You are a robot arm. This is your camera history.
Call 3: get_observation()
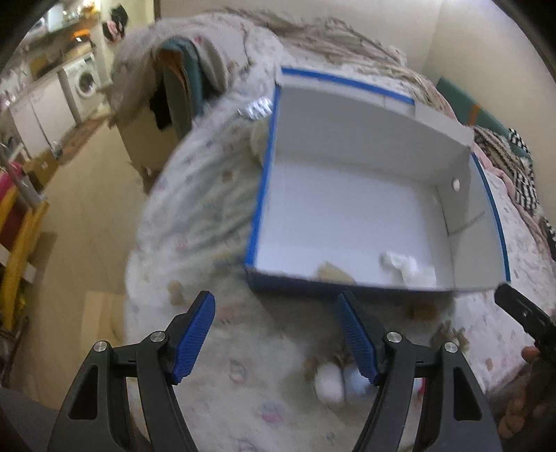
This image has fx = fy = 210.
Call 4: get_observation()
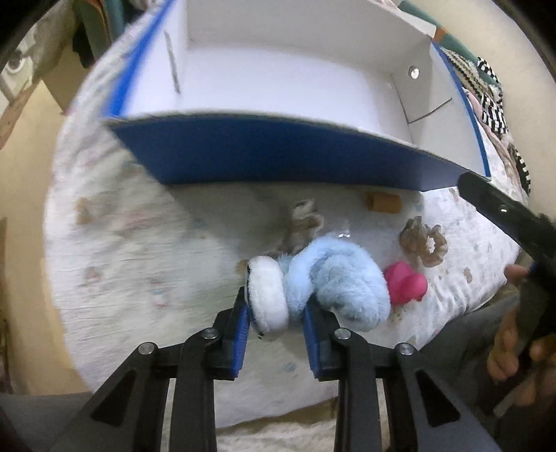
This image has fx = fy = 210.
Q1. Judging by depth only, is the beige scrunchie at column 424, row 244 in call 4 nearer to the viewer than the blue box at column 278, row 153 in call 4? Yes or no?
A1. no

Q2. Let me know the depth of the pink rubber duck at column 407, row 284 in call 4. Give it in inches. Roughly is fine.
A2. 7 inches

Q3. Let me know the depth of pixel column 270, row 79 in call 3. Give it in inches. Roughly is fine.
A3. 21 inches

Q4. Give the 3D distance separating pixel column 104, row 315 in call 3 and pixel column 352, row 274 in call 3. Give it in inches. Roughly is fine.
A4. 28 inches

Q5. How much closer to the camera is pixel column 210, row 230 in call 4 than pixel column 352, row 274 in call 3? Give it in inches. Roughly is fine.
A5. 3 inches

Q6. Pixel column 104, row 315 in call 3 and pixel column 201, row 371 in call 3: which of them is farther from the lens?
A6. pixel column 104, row 315 in call 3

